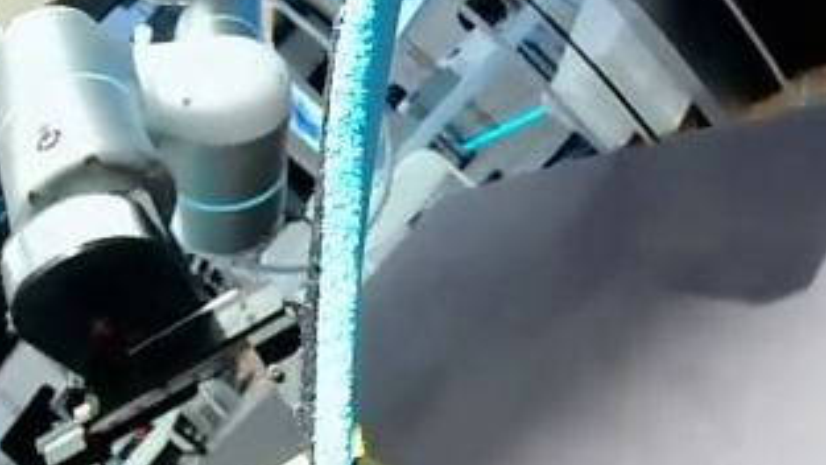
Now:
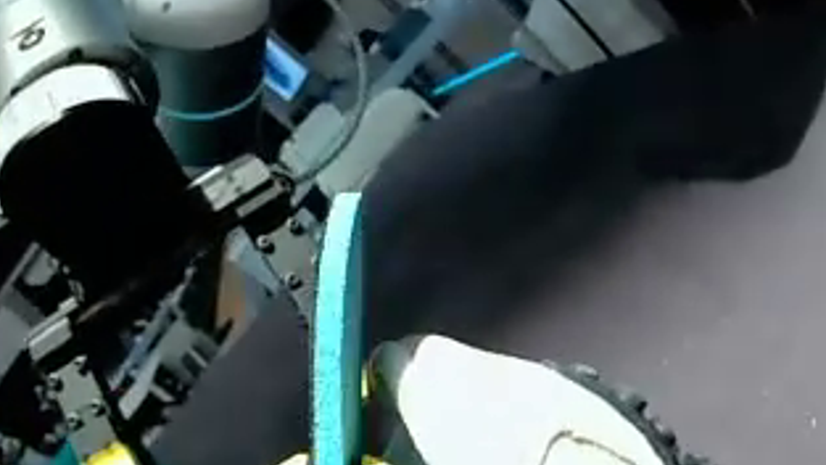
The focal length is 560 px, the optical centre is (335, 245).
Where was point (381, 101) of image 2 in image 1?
[408, 163]
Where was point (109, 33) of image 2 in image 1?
[126, 135]
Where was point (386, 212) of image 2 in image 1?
[409, 286]
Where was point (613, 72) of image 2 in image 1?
[636, 166]
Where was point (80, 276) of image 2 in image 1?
[94, 388]
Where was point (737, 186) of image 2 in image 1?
[754, 309]
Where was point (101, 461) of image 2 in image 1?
out of view
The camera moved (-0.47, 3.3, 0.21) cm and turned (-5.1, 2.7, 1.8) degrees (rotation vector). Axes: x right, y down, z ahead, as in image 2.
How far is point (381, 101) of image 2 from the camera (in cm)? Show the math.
Same point in image 1: (408, 163)
Lens distortion: small
With the camera's turn undone = (408, 163) rotated by (5.1, -2.7, -1.8) degrees = (379, 110)
Disparity in y = 110 − 101 = 9 px, too small to triangulate
Depth by eye ≈ 175.6 cm
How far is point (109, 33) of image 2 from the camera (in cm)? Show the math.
Same point in image 1: (126, 135)
Lens distortion: too large to triangulate
Depth by eye ≈ 25.7 cm
